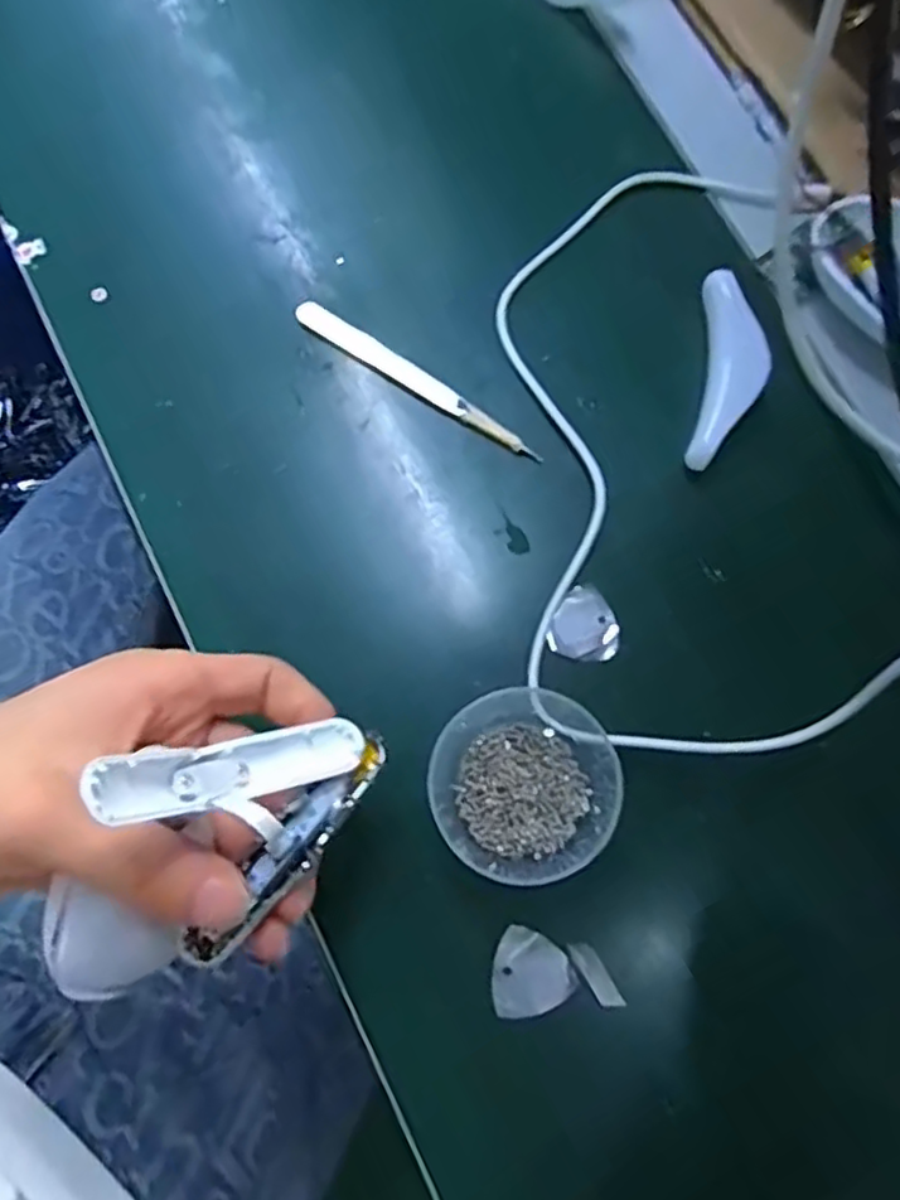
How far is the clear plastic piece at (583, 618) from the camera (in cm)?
33.1
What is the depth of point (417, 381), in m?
0.351
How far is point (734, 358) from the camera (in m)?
0.334
